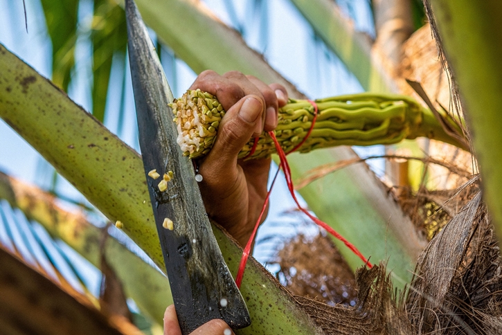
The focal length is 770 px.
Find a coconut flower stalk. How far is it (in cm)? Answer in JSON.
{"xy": [327, 124], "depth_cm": 74.8}
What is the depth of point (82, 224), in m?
0.995
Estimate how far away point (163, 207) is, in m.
0.614
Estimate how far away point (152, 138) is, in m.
0.640
